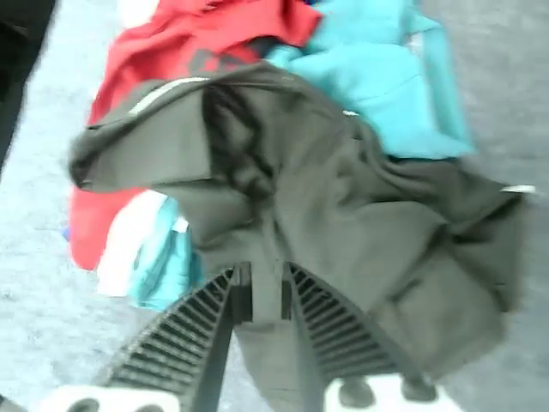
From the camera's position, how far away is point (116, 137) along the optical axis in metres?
0.255

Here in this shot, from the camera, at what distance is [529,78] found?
0.257m

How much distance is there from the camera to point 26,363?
33.9 cm

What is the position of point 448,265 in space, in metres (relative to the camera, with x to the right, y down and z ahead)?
(0.106, 0.036, 0.234)

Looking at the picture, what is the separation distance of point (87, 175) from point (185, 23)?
127 mm

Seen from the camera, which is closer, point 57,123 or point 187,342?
point 187,342

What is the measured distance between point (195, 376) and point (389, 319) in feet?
0.602

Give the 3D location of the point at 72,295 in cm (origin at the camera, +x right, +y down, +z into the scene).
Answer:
(-17.3, 7.7, 33.5)

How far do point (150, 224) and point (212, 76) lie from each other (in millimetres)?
107

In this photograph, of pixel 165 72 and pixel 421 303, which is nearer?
pixel 421 303

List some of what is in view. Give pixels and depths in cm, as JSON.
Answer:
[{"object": "teal shirt", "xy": [386, 77], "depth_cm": 22.8}, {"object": "olive shirt", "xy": [343, 206], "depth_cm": 24.9}, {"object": "red shirt", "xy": [196, 39], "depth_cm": 26.9}]

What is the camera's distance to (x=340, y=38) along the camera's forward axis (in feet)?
0.899

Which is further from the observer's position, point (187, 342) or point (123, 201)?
point (123, 201)

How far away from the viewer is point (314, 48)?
27.4cm

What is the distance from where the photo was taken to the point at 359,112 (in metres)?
0.246

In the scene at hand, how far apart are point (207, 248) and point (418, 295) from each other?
0.142m

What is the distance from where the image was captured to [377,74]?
0.230 meters

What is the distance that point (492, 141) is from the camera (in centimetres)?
25.9
